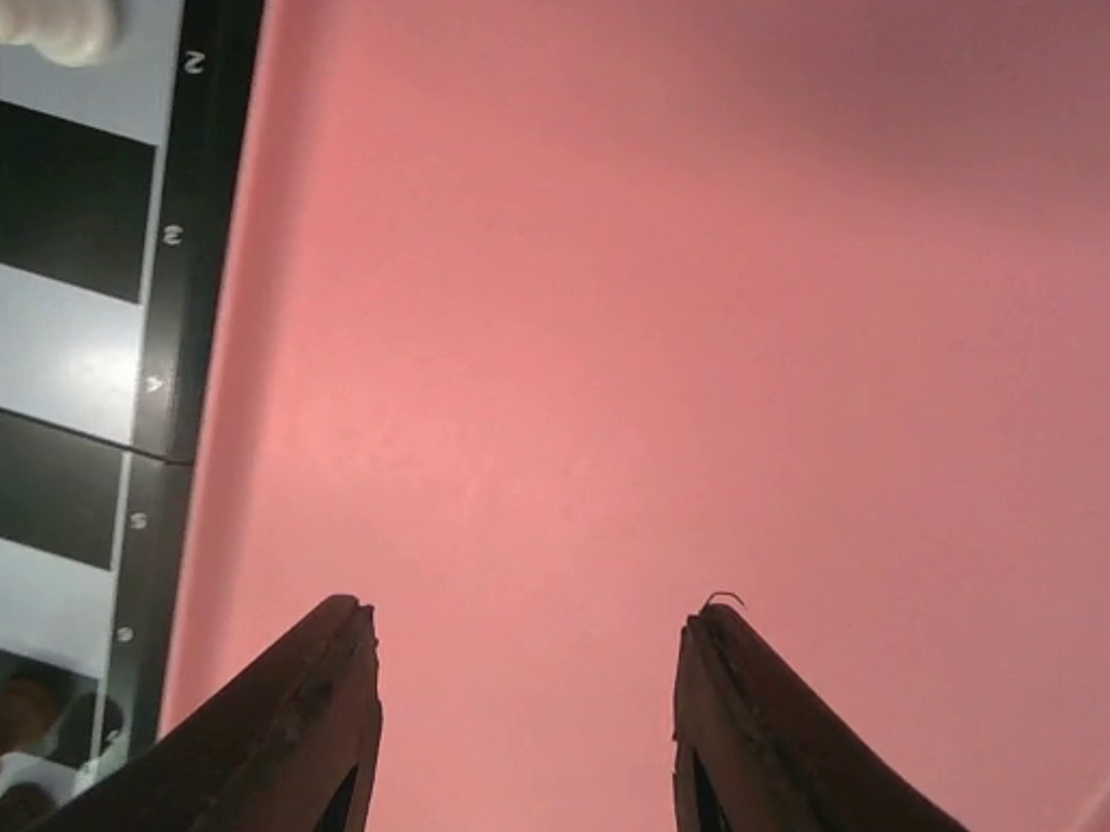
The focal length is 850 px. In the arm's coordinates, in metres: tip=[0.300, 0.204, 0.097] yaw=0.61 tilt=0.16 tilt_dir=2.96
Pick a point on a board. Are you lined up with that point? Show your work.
Board: pixel (33, 210)
Where the gripper would land: (583, 386)
Error right in the image ≈ -0.103 m
Error up in the image ≈ 0.036 m
Image right, in the arm's axes = (cos(yaw), sin(yaw)) = (cos(0.61), sin(0.61)) = (0.820, 0.573)
Image up, in the arm's axes = (-sin(yaw), cos(yaw)) = (-0.573, 0.820)
Move = error right × image right + error up × image up = -0.103 × (0.820, 0.573) + 0.036 × (-0.573, 0.820) = (-0.105, -0.029) m
Target = tip + move = (0.300, 0.204) + (-0.105, -0.029) = (0.195, 0.175) m
Distance to move = √((-0.105)² + (-0.029)²) = 0.109 m
Lined up (within 0.02 m)? 0.109 ≥ 0.02, so no
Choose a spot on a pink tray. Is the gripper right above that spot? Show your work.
Pink tray: pixel (727, 212)
Where the gripper would land: (583, 386)
Error right in the image ≈ 0.027 m
Error up in the image ≈ 0.036 m
Image right, in the arm's axes = (cos(yaw), sin(yaw)) = (cos(0.61), sin(0.61)) = (0.820, 0.573)
Image up, in the arm's axes = (-sin(yaw), cos(yaw)) = (-0.573, 0.820)
Move = error right × image right + error up × image up = 0.027 × (0.820, 0.573) + 0.036 × (-0.573, 0.820) = (0.002, 0.045) m
Target = tip + move = (0.300, 0.204) + (0.002, 0.045) = (0.302, 0.249) m
Distance to move = √(0.002² + 0.045²) = 0.045 m
Lined up (within 0.02 m)? 0.045 ≥ 0.02, so no
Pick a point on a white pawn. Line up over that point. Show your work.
White pawn: pixel (61, 16)
Where the gripper would land: (583, 386)
Error right in the image ≈ -0.088 m
Error up in the image ≈ 0.070 m
Image right, in the arm's axes = (cos(yaw), sin(yaw)) = (cos(0.61), sin(0.61)) = (0.820, 0.573)
Image up, in the arm's axes = (-sin(yaw), cos(yaw)) = (-0.573, 0.820)
Move = error right × image right + error up × image up = -0.088 × (0.820, 0.573) + 0.070 × (-0.573, 0.820) = (-0.112, 0.007) m
Target = tip + move = (0.300, 0.204) + (-0.112, 0.007) = (0.188, 0.211) m
Distance to move = √((-0.112)² + 0.007²) = 0.112 m
Lined up to begin with (within 0.02 m)? 0.112 ≥ 0.02, so no
